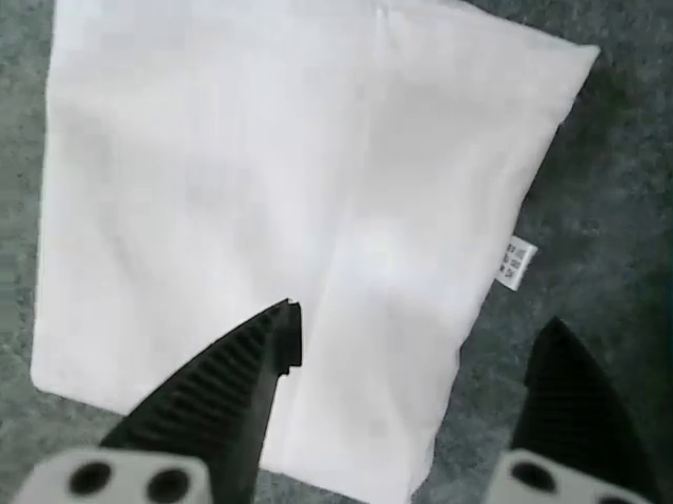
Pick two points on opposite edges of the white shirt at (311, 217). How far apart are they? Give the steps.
Actual size ≈ 16.7 cm
Opposite edges: (46, 130), (493, 278)
Apparent size = √((493 - 46)² + (278 - 130)²) = 471 px
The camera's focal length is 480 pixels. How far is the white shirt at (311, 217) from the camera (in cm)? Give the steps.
Distance from the camera = focal length × actual size / apparent size = 480 × 16.7 / 471 = 17.0 cm
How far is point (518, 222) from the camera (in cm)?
15.8
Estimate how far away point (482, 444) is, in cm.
17.5
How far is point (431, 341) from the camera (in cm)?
17.0
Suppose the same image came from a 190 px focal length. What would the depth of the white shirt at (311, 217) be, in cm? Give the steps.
Distance from the camera = focal length × actual size / apparent size = 190 × 16.7 / 471 = 6.7 cm
